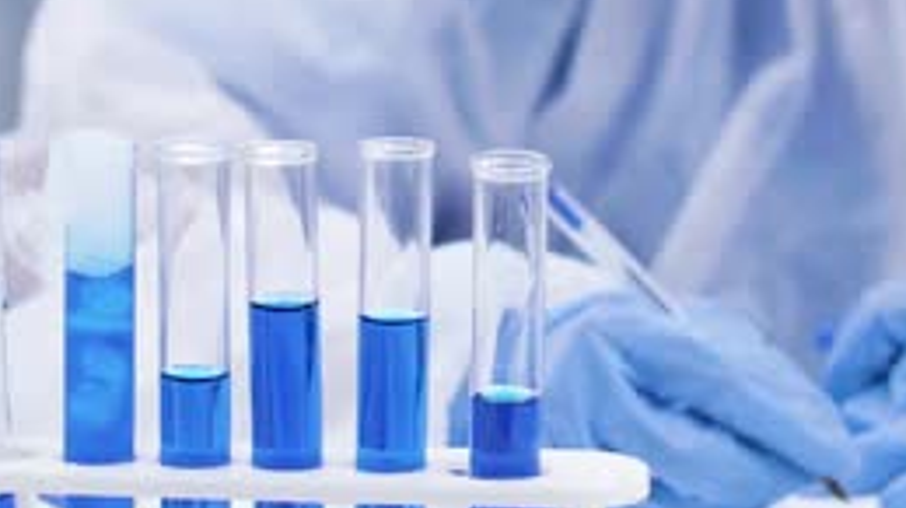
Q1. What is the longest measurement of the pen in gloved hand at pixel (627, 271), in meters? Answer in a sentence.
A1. Measured along its longest side, the pen in gloved hand at pixel (627, 271) is about 0.140 meters.

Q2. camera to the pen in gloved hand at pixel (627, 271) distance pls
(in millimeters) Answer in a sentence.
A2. The pen in gloved hand at pixel (627, 271) appears at a camera distance of 1317 millimeters.

